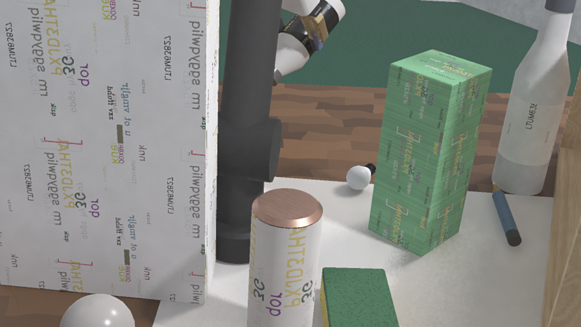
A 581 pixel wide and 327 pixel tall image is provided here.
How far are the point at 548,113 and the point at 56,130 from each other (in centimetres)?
52.3

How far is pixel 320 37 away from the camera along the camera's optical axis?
0.898 metres

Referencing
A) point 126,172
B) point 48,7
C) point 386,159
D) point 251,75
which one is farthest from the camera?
point 386,159

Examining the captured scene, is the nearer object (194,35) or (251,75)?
(194,35)

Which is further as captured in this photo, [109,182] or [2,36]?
[109,182]

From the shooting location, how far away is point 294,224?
1.653 ft

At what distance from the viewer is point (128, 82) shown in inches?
20.80

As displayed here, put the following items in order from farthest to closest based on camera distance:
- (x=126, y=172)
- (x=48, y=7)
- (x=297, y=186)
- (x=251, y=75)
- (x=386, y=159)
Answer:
(x=297, y=186), (x=386, y=159), (x=251, y=75), (x=126, y=172), (x=48, y=7)

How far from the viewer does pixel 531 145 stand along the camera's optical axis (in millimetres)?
801

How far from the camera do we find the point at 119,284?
618mm

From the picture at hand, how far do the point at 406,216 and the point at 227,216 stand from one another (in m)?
0.178

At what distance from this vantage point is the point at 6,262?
0.616m

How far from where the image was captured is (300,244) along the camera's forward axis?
0.512m

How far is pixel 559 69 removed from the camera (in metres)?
0.765

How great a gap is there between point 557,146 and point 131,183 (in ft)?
2.057

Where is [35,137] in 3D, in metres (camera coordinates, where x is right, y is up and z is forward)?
(-0.200, 0.021, 0.556)

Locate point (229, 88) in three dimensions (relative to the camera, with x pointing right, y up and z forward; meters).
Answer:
(-0.054, 0.067, 0.633)

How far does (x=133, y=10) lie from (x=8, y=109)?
5.27 inches

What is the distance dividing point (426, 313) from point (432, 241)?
0.328 ft

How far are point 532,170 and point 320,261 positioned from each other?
0.292 metres

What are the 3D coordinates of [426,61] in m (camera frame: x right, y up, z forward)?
(0.129, 0.097, 0.671)

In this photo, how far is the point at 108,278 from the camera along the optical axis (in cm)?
61.6
